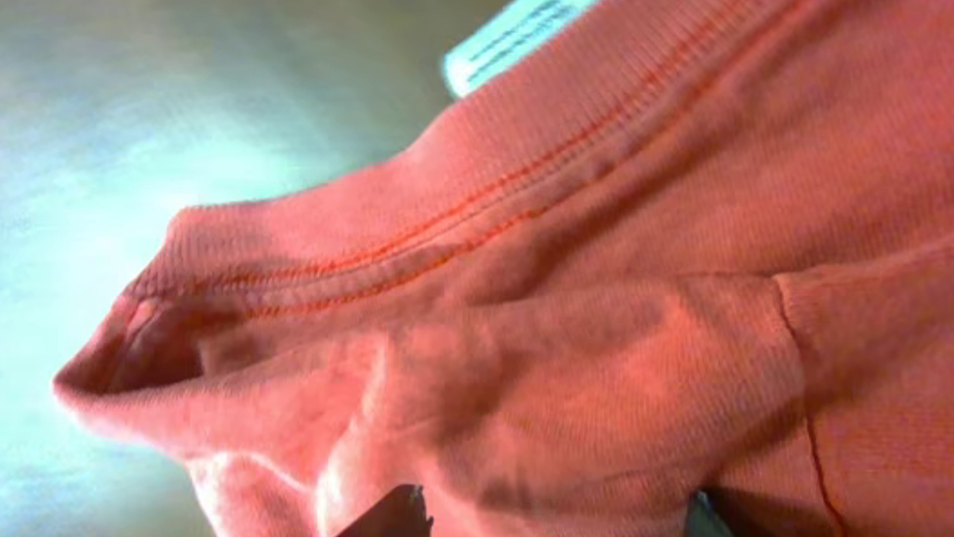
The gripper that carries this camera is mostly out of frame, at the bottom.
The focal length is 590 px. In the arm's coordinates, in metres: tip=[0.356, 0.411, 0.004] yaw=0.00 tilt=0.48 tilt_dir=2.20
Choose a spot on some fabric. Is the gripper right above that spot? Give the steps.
Fabric: pixel (735, 265)
Where the gripper would land: (561, 507)
Gap right in the picture ≈ 0.027 m
Gap up in the picture ≈ 0.040 m
Picture right, in the arm's axes = (cos(yaw), sin(yaw)) = (cos(0.00), sin(0.00)) = (1.000, 0.000)
Picture up, in the arm's axes = (-sin(yaw), cos(yaw)) = (0.000, 1.000)
Move = gap right × picture right + gap up × picture up = 0.027 × (1.000, 0.000) + 0.040 × (0.000, 1.000) = (0.027, 0.040) m
Goal = tip + move = (0.356, 0.411) + (0.027, 0.040) = (0.383, 0.451) m
Distance to move = √(0.027² + 0.040²) = 0.048 m
Lined up (within 0.02 m)? 0.048 ≥ 0.02, so no
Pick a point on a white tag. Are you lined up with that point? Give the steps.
White tag: pixel (497, 37)
Where the gripper would land: (561, 507)
Gap right in the picture ≈ -0.014 m
Gap up in the picture ≈ 0.081 m
Picture right, in the arm's axes = (cos(yaw), sin(yaw)) = (cos(0.00), sin(0.00)) = (1.000, 0.000)
Picture up, in the arm's axes = (-sin(yaw), cos(yaw)) = (0.000, 1.000)
Move = gap right × picture right + gap up × picture up = -0.014 × (1.000, 0.000) + 0.081 × (0.000, 1.000) = (-0.014, 0.081) m
Goal = tip + move = (0.356, 0.411) + (-0.014, 0.081) = (0.342, 0.492) m
Distance to move = √((-0.014)² + 0.081²) = 0.082 m
Lined up (within 0.02 m)? 0.082 ≥ 0.02, so no
